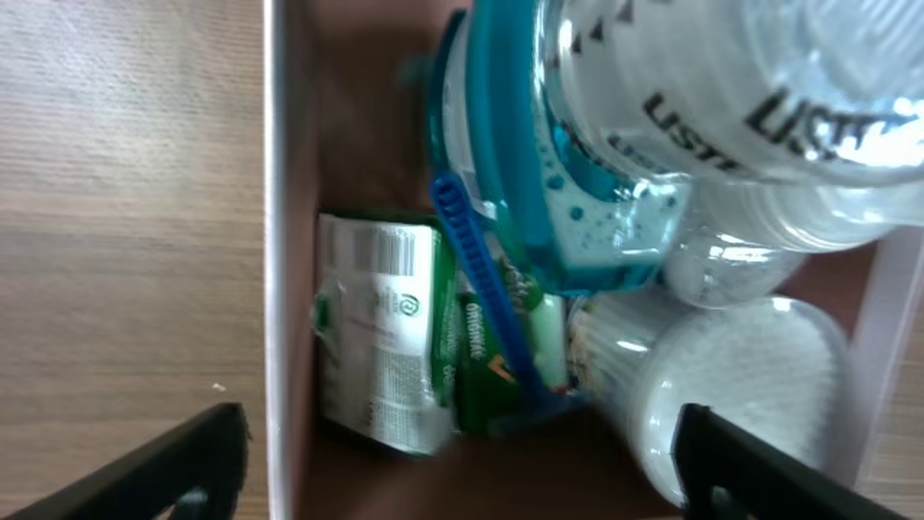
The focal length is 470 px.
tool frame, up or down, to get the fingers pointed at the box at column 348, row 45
up

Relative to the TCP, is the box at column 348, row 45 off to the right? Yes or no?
No.

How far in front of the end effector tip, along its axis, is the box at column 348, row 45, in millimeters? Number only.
137

